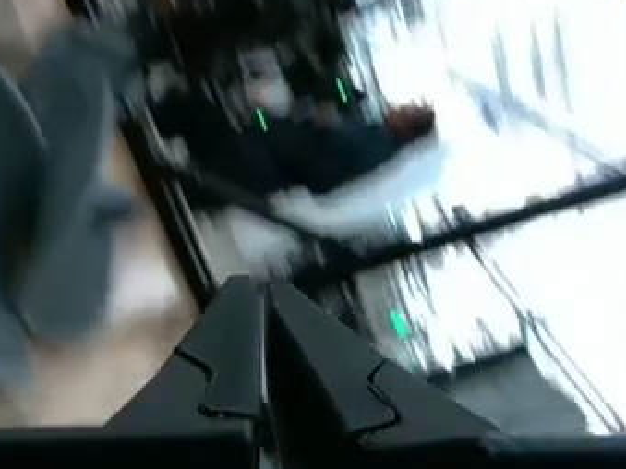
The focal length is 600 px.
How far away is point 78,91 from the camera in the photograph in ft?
1.181

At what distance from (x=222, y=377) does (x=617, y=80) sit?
4.127m

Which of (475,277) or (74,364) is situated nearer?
(74,364)

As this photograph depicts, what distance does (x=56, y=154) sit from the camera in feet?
1.154

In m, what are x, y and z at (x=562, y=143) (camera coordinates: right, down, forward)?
(1.520, -0.571, 3.933)

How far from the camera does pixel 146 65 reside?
679mm

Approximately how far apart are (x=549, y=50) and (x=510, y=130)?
1.701 ft

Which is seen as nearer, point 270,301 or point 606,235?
point 270,301

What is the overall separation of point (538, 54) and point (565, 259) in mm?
1283

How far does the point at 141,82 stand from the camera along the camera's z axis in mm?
686

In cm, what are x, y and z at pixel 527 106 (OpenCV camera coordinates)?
(132.1, -80.9, 394.1)

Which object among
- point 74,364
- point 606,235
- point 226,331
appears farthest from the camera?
point 606,235

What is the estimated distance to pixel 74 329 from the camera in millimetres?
408

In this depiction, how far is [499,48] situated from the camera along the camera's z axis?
3.909 metres

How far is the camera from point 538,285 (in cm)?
351.6

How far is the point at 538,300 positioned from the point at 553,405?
1215 millimetres

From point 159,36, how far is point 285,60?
0.582 ft

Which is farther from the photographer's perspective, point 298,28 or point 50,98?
point 298,28

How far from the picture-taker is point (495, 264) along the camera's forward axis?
11.795ft

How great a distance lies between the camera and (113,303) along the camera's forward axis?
0.521m

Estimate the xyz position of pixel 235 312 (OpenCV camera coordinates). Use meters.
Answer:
(-0.012, 0.012, 0.089)

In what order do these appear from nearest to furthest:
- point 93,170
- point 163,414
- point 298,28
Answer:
point 163,414 → point 93,170 → point 298,28

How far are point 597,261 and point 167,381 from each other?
3.703m
